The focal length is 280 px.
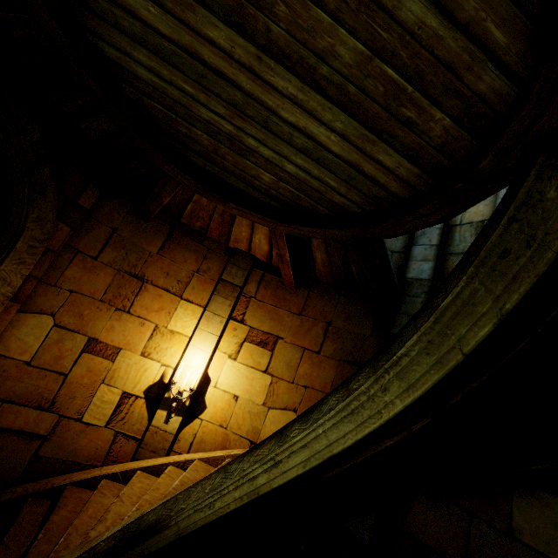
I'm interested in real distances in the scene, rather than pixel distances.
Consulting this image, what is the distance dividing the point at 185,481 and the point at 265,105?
180 inches

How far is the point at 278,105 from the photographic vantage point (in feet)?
7.24

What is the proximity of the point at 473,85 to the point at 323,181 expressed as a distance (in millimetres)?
1376

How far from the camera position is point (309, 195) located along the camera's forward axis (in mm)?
3086

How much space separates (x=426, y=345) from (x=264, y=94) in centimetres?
224

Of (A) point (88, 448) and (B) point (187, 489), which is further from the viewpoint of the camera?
(A) point (88, 448)

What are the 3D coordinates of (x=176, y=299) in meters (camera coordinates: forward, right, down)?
(5.65, -2.08, 0.42)

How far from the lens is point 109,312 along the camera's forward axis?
16.7ft

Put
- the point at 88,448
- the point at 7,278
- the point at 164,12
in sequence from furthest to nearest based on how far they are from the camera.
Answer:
the point at 88,448, the point at 7,278, the point at 164,12

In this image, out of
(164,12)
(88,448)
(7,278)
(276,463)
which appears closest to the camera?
(164,12)

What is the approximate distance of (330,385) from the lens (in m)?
5.09

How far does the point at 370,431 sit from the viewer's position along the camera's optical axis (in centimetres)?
223

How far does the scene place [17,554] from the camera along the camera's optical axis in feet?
10.5

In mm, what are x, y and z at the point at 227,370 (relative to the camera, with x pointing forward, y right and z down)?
(5500, -1023, 1813)

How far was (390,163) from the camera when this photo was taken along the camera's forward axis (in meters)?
2.31

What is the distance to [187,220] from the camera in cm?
572

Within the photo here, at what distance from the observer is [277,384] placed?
536 centimetres

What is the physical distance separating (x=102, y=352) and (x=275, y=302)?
10.9ft

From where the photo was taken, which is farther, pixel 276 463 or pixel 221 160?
pixel 221 160

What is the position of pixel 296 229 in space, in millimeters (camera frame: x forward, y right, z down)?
(3463, 222, -611)

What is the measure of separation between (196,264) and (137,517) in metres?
4.19

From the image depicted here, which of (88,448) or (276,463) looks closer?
(276,463)

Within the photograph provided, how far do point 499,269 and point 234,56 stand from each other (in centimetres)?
228
